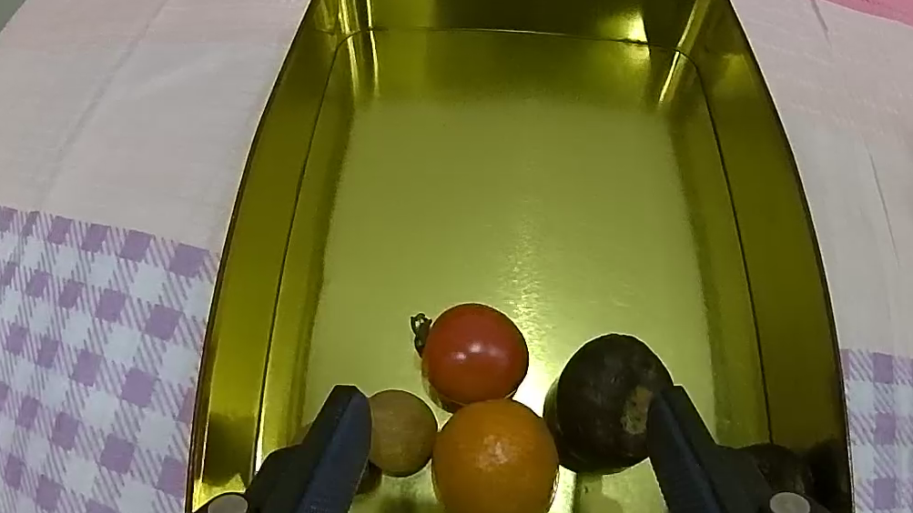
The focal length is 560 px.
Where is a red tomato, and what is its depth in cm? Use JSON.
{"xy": [475, 367], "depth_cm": 16.0}
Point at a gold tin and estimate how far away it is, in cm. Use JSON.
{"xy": [514, 17], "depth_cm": 25.0}
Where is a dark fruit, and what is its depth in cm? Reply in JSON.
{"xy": [610, 401], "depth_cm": 15.3}
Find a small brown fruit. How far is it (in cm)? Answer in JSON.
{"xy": [402, 433], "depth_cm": 15.3}
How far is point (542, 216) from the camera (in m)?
0.213
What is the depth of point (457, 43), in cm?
25.2
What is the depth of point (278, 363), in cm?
17.6
